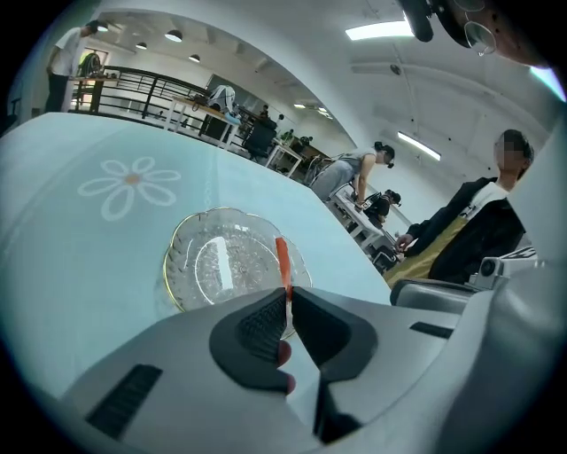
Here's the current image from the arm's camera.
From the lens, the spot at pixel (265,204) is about 304 mm away.
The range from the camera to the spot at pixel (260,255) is 166 mm.
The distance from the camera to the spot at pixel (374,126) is 3236 mm.
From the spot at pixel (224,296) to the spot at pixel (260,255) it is 65 mm.
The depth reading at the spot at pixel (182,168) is 213 mm.
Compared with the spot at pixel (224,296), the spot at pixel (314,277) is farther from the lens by 106 mm.
